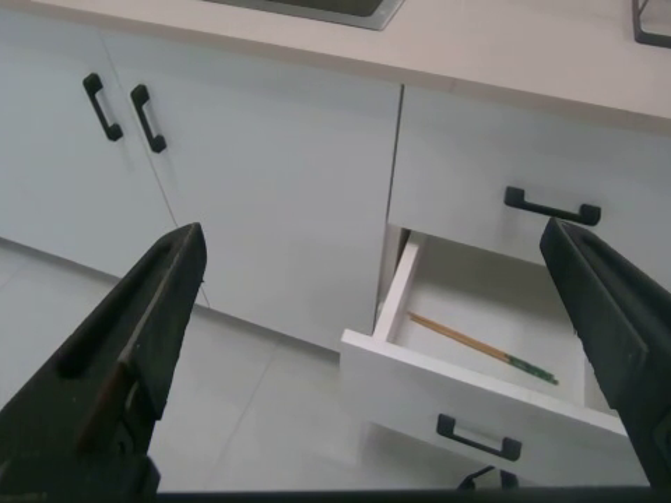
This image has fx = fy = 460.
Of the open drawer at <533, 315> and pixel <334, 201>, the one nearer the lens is pixel <334, 201>.
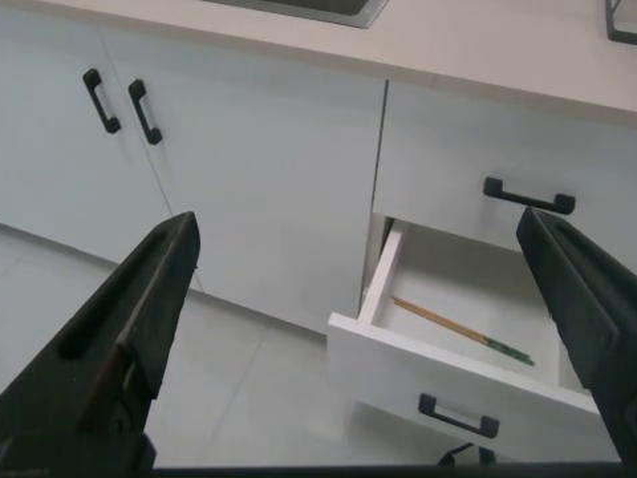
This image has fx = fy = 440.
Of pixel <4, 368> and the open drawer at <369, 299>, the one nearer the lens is the open drawer at <369, 299>.
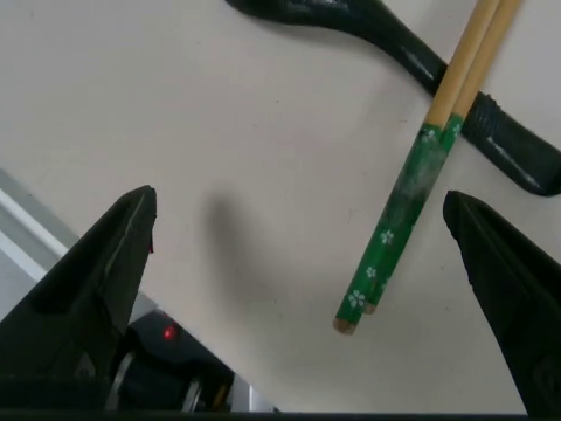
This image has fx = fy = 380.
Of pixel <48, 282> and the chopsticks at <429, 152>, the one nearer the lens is pixel <48, 282>.
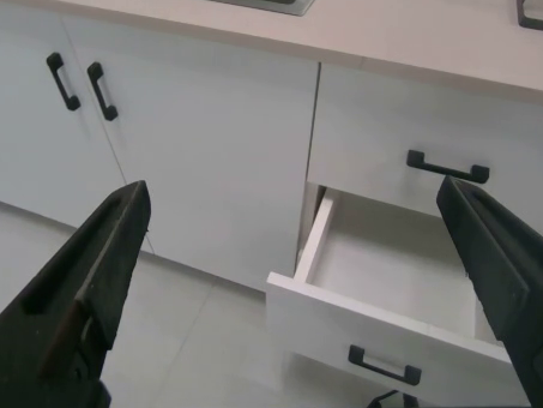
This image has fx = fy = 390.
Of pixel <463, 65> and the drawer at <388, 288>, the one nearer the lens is pixel <463, 65>.
